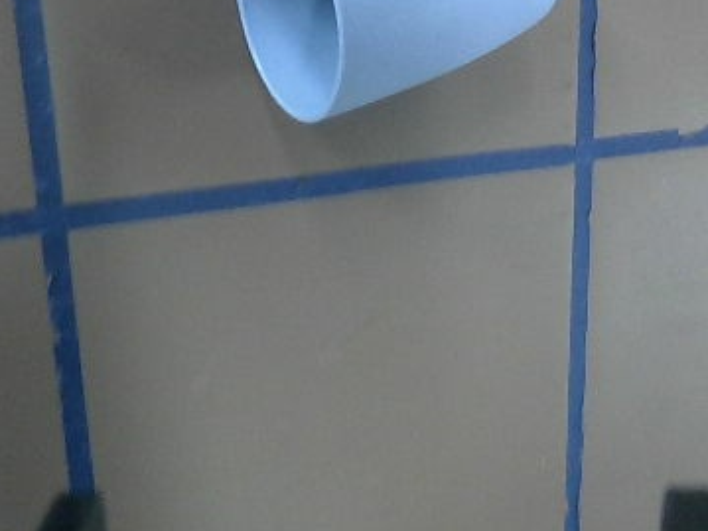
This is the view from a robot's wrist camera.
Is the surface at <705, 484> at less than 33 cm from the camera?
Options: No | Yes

No

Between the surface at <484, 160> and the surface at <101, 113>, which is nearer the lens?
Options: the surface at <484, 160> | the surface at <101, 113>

the surface at <101, 113>

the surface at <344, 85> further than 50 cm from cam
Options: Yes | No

No

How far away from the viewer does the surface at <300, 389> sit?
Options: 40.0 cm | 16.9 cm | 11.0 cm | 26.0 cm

40.0 cm

